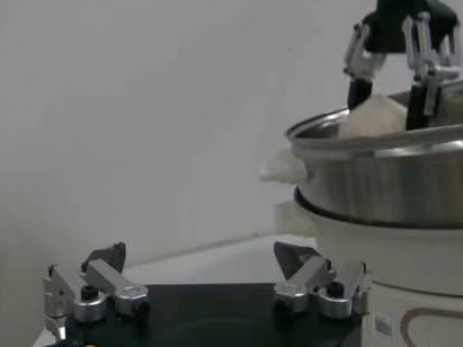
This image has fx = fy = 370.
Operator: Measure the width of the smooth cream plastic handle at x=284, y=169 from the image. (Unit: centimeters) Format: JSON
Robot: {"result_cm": 4.7}
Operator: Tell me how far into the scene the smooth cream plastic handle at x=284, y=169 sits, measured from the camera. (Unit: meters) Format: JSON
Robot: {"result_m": 0.369}
